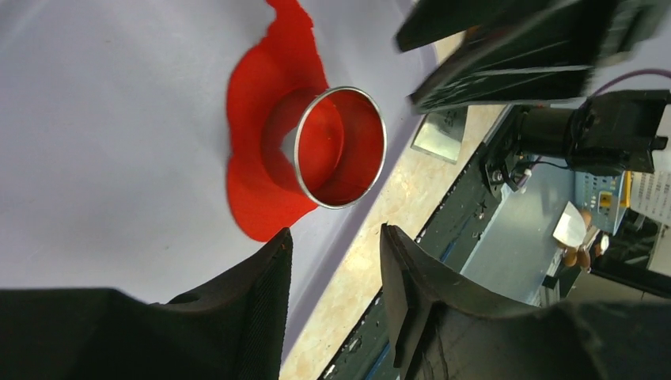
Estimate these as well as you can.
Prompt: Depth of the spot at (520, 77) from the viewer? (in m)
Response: About 0.167 metres.

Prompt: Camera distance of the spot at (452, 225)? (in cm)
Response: The depth is 39.8 centimetres.

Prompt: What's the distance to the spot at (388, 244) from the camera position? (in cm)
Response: 13.4 centimetres from the camera.

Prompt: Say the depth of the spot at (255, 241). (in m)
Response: The spot at (255, 241) sits about 0.215 metres away.

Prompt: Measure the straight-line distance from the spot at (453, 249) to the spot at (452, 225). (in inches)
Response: About 1.3 inches apart.

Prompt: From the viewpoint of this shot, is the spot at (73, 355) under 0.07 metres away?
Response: Yes

